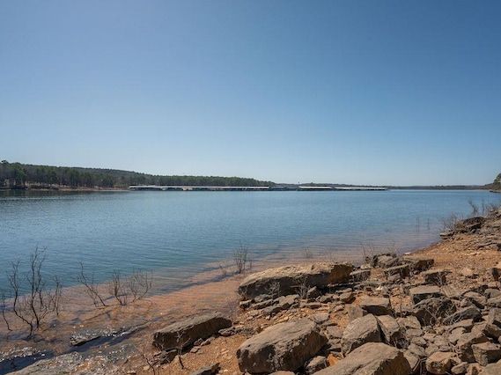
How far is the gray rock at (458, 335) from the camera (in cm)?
544.5
